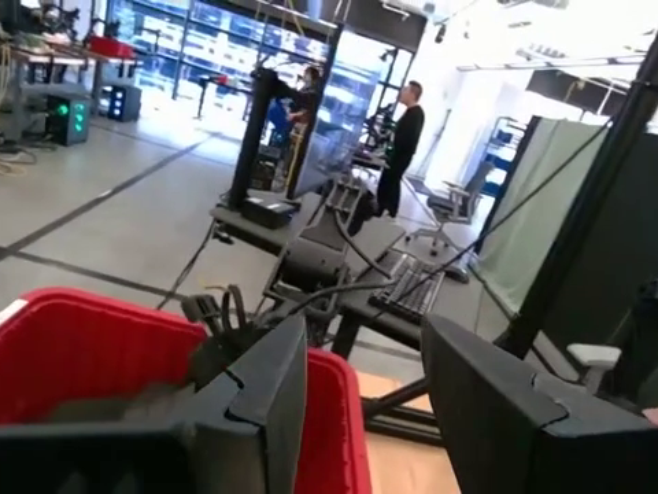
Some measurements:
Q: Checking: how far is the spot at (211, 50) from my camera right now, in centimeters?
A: 565.6
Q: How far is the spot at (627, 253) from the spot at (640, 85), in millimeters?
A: 3217
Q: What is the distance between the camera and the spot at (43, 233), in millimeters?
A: 2912
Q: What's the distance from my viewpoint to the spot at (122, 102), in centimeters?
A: 574.7
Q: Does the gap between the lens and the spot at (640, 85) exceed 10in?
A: yep
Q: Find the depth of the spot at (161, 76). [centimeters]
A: 580.9
